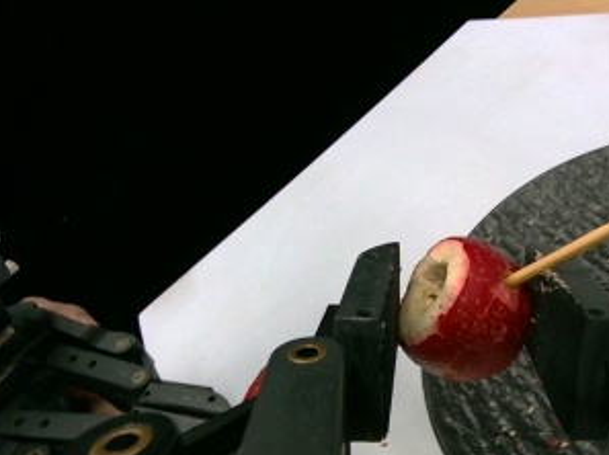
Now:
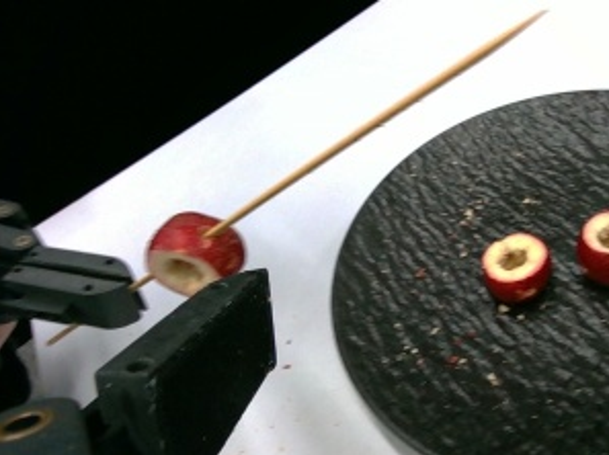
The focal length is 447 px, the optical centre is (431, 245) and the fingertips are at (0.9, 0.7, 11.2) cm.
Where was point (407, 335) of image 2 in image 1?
[502, 414]
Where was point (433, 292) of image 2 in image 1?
[524, 364]
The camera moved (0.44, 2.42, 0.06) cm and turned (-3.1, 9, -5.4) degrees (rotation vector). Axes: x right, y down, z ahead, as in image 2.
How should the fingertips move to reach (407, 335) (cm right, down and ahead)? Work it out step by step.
Match in image 1: (502, 414)
Lens distortion: small
Corrected for the turn = (502, 414) rotated by (3.1, -9, 5.4) degrees = (416, 388)
Shift in y = 388 − 335 = 53 px
Pixels from centre = 388 − 245 = 143 px
Depth = (focal length × move down − pixels from centre × move ahead) / shift = (447 × 2.42 − 143 × 0.06) / 53 = (1081.74 − 8.58) / 53 = 1073.16 / 53 = 20.2 cm
Right of the camera = (x − centre x) × depth / focal length = (407 − 431) × 20.2 / 447 = -1.1 cm
Down from the camera = (y − centre y) × depth / focal length = (335 − 245) × 20.2 / 447 = 4.1 cm
From the fingertips = (right, down, depth) − fingertips = (-1.1, 4.1, 20.2) − (0.9, 0.7, 11.2) = (-2.0, 3.4, 9.0) cm
Would the fingertips close on that exact spot? no
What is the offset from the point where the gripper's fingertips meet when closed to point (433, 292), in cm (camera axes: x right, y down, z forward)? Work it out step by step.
Match in image 1: (524, 364)
Lens distortion: small
Corrected for the turn = (524, 364) rotated by (3.1, -9, 5.4) degrees = (442, 341)
Shift in y = 341 − 292 = 49 px
Pixels from centre = 341 − 245 = 96 px
Depth = (focal length × move down − pixels from centre × move ahead) / shift = (447 × 2.42 − 96 × 0.06) / 49 = (1081.74 − 5.76) / 49 = 1075.98 / 49 = 22.0 cm
Right of the camera = (x − centre x) × depth / focal length = (433 − 431) × 22.0 / 447 = 0.1 cm
Down from the camera = (y − centre y) × depth / focal length = (292 − 245) × 22.0 / 447 = 2.3 cm
From the fingertips = (right, down, depth) − fingertips = (0.1, 2.3, 22.0) − (0.9, 0.7, 11.2) = (-0.8, 1.6, 10.8) cm
Would the fingertips close on that exact spot? no
